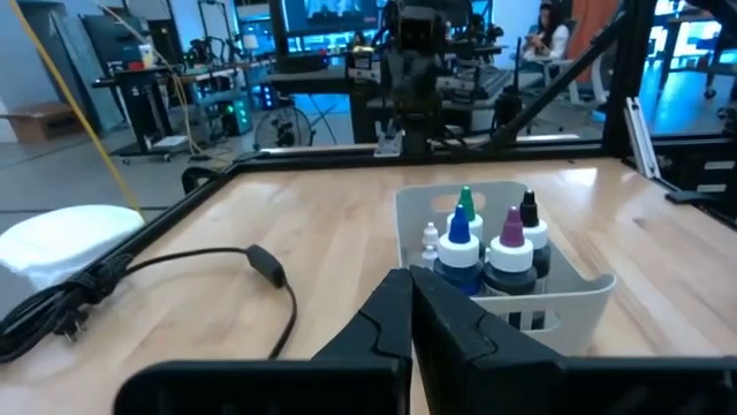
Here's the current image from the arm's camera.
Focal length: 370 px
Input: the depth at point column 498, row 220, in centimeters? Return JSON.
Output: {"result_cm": 40}
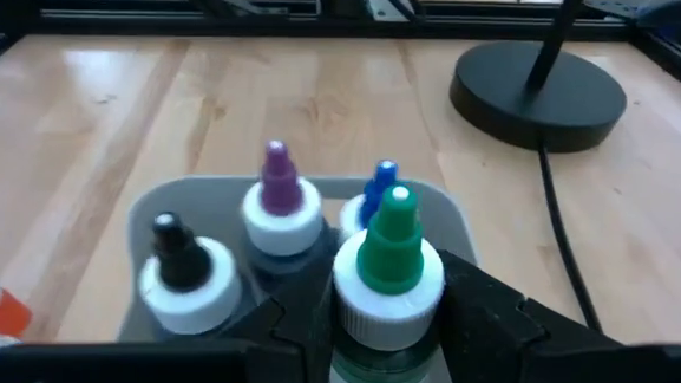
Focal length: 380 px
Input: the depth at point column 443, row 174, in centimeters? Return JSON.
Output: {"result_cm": 30}
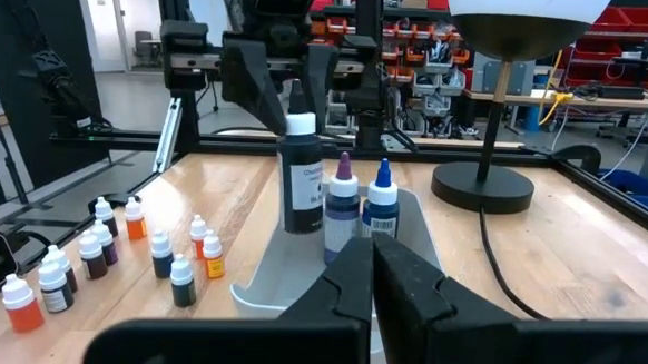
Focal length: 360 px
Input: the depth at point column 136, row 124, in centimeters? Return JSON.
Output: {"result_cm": 312}
